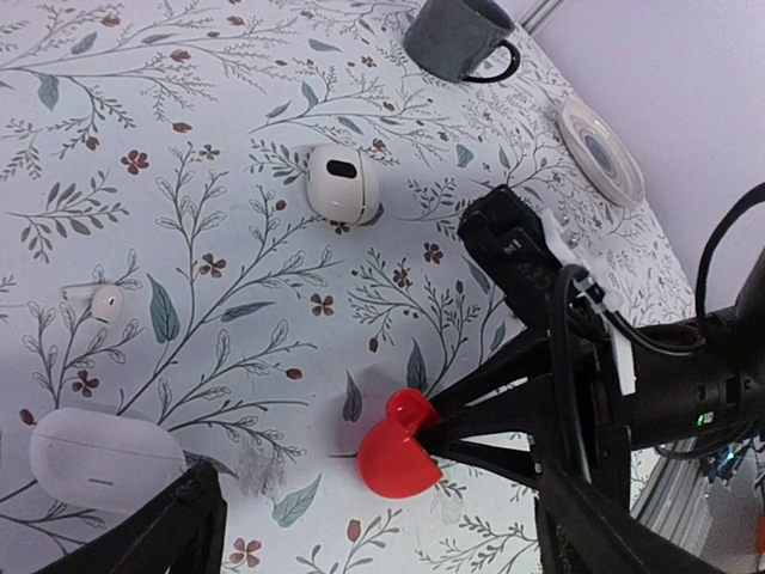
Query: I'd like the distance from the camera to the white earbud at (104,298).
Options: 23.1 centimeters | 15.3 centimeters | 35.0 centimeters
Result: 15.3 centimeters
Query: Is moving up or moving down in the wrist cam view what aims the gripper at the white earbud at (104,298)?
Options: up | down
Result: up
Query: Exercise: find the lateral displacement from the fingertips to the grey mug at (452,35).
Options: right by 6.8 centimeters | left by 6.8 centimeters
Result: right by 6.8 centimeters
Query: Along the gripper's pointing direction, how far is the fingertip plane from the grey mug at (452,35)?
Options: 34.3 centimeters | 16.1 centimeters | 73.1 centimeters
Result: 34.3 centimeters
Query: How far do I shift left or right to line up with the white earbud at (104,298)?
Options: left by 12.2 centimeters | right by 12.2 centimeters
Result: left by 12.2 centimeters
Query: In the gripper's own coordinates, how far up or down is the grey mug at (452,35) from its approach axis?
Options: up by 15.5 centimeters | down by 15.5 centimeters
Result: up by 15.5 centimeters
